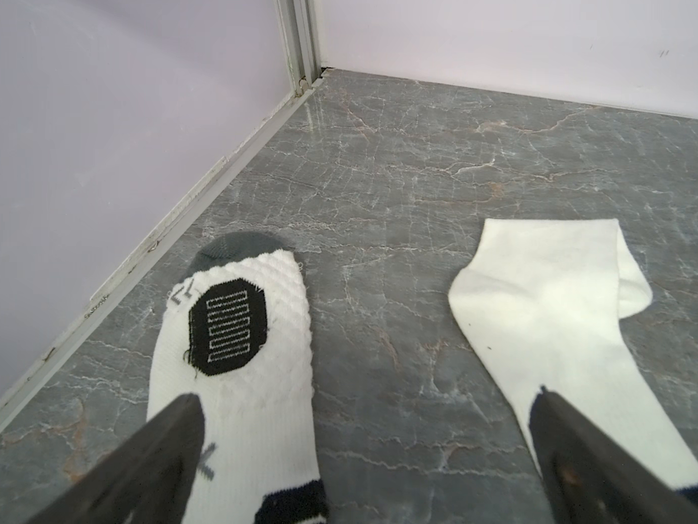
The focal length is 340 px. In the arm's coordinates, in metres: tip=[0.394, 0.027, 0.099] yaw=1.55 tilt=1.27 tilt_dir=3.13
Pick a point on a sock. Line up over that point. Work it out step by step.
Sock: at (232, 350)
Going straight down, the gripper lands at: (366, 483)
Gap right in the image ≈ -0.073 m
Gap up in the image ≈ 0.055 m
Image right, in the arm's axes = (cos(yaw), sin(yaw)) = (cos(1.55), sin(1.55)) = (0.021, 1.000)
Image up, in the arm's axes = (-sin(yaw), cos(yaw)) = (-1.000, 0.021)
Move = gap right · image right + gap up · image up = -0.073 · (0.021, 1.000) + 0.055 · (-1.000, 0.021) = (-0.057, -0.072) m
New position = tip + move = (0.394, 0.027) + (-0.057, -0.072) = (0.337, -0.045) m
Distance to move = √((-0.057)² + (-0.072)²) = 0.092 m
Lined up before the move (within 0.02 m)? 0.092 ≥ 0.02, so no
